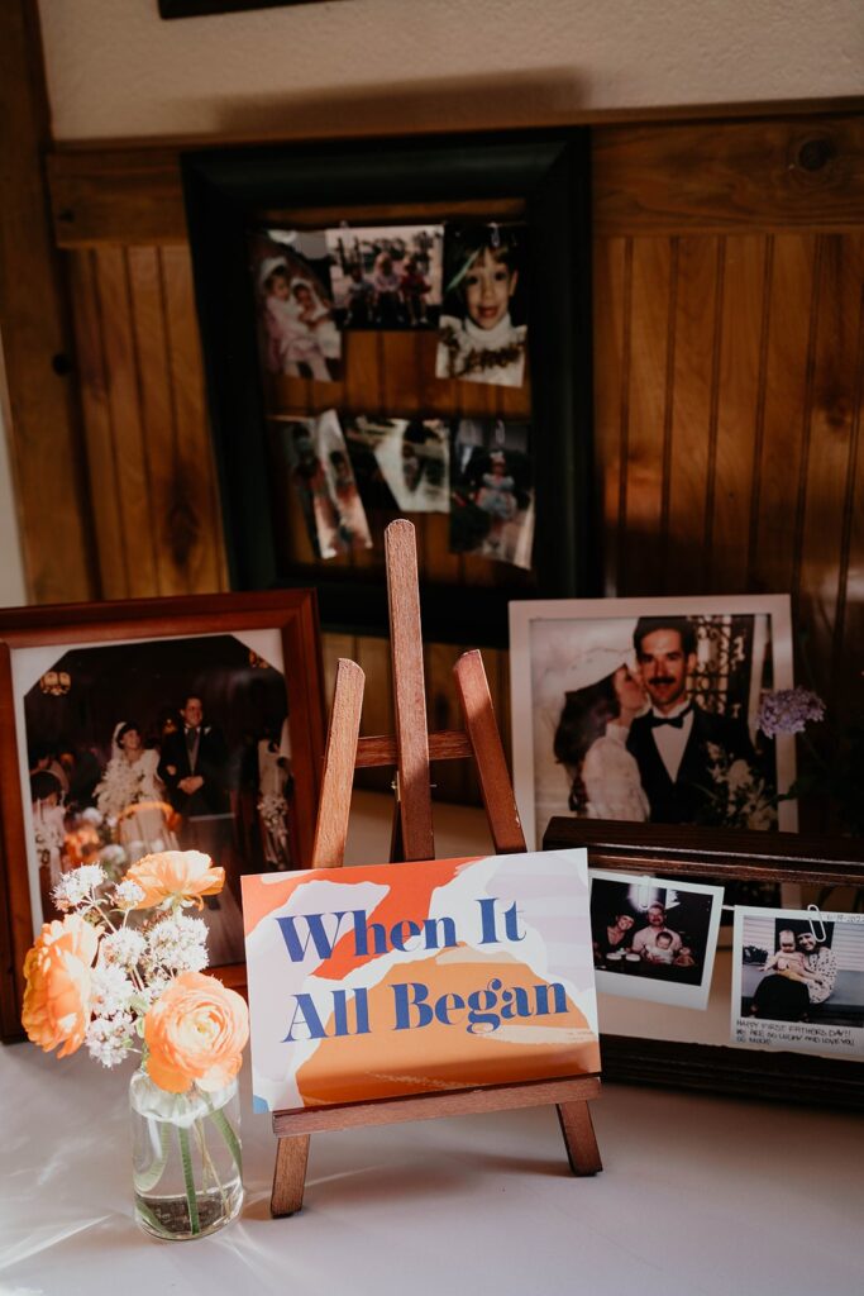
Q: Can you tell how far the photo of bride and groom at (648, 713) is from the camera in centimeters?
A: 155 cm
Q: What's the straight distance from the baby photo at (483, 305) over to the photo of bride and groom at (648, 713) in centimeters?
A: 38 cm
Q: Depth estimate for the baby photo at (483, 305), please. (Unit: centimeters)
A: 157 cm
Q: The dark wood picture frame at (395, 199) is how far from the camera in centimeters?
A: 156 cm
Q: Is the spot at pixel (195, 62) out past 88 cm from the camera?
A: Yes
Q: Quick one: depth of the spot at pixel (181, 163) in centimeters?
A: 160 cm
